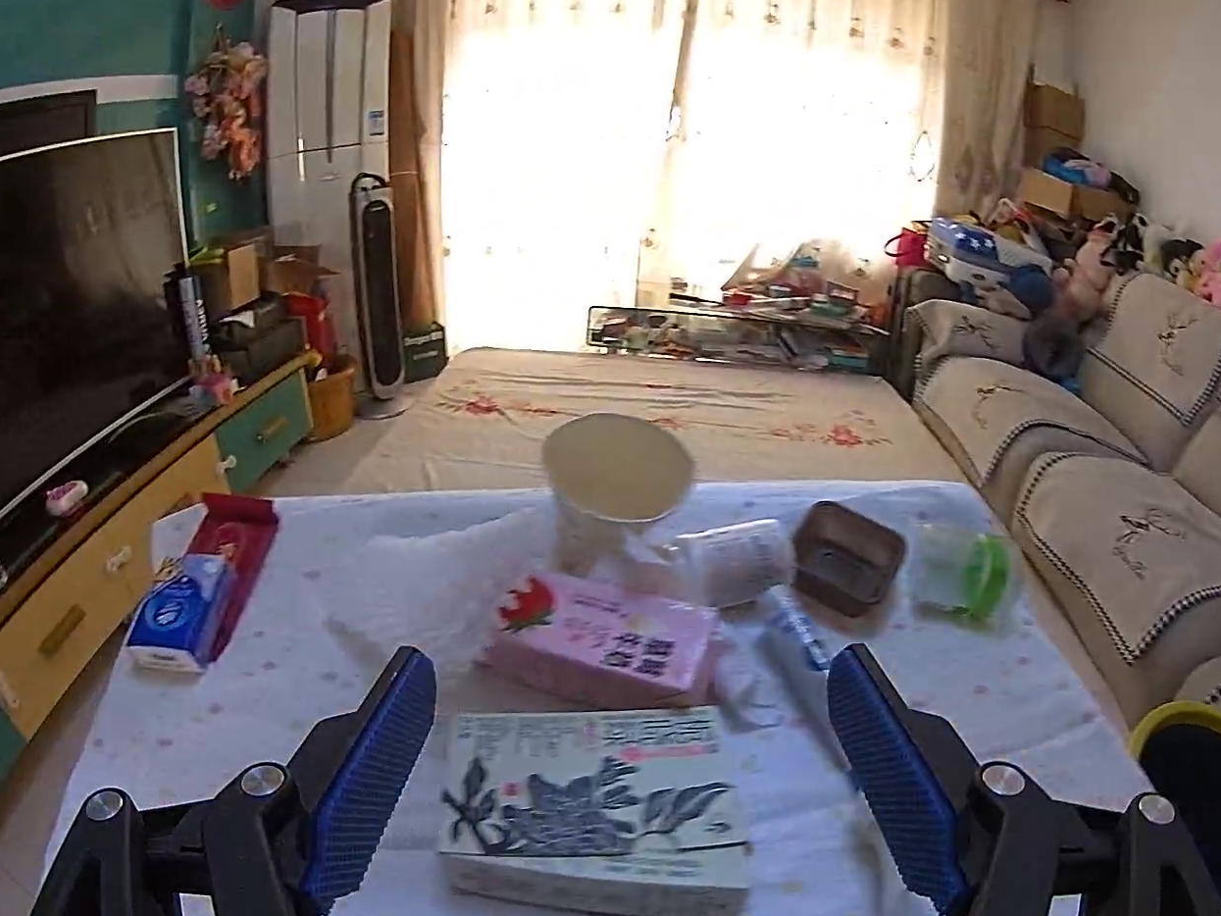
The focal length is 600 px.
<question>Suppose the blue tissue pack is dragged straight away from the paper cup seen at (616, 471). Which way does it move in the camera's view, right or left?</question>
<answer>Left.</answer>
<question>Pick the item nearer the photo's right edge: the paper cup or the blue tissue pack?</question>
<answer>The paper cup.</answer>
